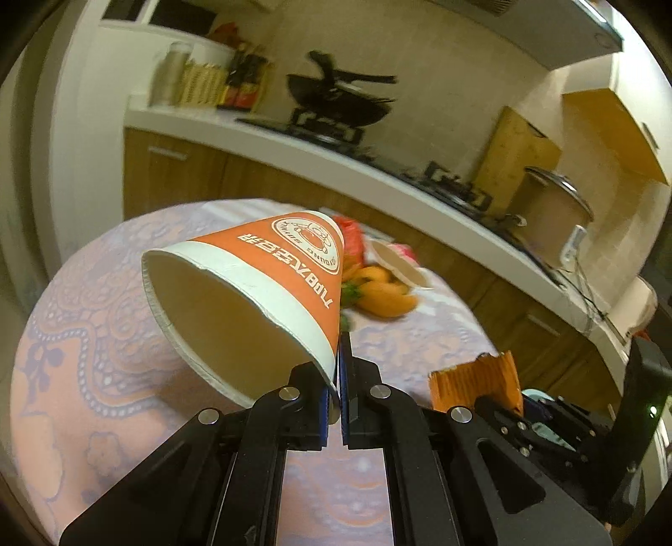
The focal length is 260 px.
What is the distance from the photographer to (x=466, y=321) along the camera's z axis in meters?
0.349

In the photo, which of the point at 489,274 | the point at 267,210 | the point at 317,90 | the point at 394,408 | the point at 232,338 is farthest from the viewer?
the point at 317,90

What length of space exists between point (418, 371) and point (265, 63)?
1.086 m

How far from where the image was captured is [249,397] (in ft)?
0.399

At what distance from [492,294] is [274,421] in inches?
20.82

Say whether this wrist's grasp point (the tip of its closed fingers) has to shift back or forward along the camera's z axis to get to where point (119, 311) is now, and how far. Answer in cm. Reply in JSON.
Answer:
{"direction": "forward", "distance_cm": 3.8}

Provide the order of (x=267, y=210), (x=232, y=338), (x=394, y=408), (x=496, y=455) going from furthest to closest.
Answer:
(x=267, y=210) → (x=232, y=338) → (x=394, y=408) → (x=496, y=455)

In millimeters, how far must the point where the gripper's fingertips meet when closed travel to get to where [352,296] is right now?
131

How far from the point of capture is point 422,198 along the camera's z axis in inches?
16.46

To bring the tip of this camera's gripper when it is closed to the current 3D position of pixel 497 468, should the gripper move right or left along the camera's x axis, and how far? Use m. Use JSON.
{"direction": "right", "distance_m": 0.044}

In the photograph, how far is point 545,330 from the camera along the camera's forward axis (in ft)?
1.544

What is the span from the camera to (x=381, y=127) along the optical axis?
2.762 feet

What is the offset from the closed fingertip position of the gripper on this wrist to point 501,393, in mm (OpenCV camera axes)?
(131, 56, 29)

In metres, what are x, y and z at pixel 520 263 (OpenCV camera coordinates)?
(0.352, -0.030, 0.403)

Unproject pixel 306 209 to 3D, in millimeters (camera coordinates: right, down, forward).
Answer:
(-53, -125, 453)

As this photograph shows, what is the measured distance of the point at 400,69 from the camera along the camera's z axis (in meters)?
0.706

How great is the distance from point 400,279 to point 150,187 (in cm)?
65.0

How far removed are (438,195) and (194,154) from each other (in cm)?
52.6

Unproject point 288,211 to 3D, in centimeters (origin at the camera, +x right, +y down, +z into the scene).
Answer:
(-7.8, -11.0, 41.2)

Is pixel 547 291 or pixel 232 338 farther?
pixel 547 291

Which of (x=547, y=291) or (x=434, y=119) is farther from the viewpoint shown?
(x=434, y=119)

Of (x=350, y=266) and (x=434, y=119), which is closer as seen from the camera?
(x=350, y=266)

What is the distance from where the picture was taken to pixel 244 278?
0.245 ft

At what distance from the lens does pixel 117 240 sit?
22.3cm

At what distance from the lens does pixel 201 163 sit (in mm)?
462

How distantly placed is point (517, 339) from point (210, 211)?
690 mm

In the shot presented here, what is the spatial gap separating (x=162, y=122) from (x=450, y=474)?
70.2 cm
